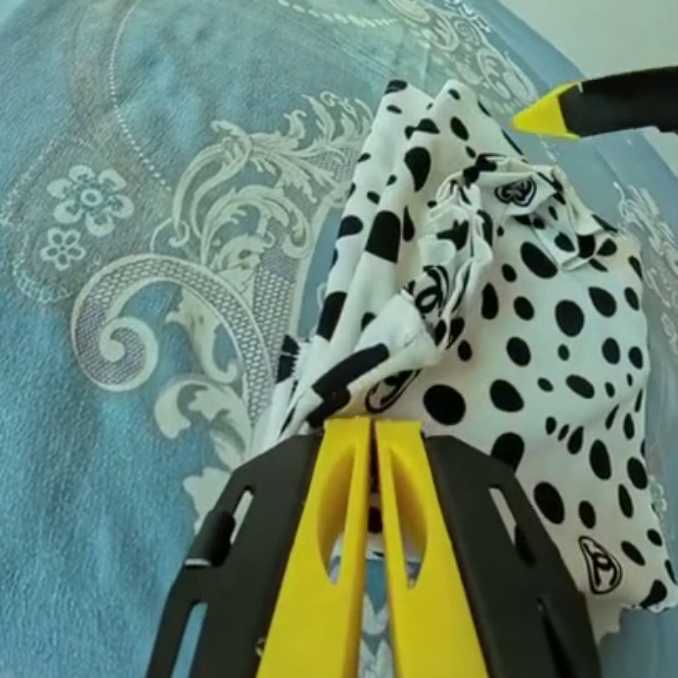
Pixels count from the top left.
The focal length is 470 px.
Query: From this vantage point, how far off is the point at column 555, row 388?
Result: That's 26.7 cm.
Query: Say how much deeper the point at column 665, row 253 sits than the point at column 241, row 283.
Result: The point at column 665, row 253 is farther by 39.2 cm.
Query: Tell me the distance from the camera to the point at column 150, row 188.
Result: It's about 22.3 cm away.
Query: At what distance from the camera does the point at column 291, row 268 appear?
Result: About 24.2 cm from the camera.
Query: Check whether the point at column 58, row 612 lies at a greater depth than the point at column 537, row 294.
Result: no
